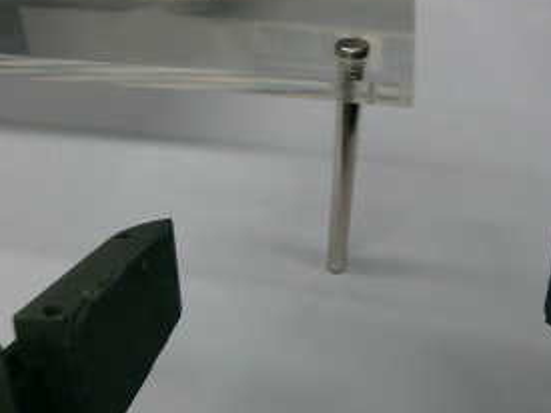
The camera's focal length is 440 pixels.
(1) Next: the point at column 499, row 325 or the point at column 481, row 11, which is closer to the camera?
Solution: the point at column 499, row 325
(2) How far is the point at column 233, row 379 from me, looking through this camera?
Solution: 12.3 cm
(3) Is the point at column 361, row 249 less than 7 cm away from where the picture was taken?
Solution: no
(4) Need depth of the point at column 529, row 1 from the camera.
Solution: 22.0 cm
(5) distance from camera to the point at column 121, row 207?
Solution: 16.4 cm
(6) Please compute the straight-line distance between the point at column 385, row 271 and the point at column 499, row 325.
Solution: 3.7 cm
